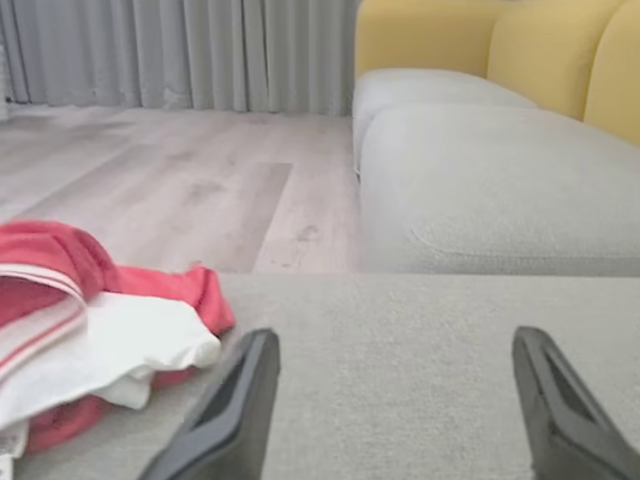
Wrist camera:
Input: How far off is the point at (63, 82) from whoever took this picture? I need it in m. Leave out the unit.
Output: 3.88
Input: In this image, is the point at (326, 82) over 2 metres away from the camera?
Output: yep
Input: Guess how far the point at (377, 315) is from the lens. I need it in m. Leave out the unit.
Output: 0.39
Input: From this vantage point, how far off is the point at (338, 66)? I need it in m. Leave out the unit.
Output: 3.76
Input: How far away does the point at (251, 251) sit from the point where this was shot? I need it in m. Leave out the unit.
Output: 1.58
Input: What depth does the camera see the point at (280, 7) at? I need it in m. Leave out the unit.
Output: 3.68
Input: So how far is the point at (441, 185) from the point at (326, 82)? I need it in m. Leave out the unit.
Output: 3.13
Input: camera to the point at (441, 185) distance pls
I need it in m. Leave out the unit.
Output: 0.81
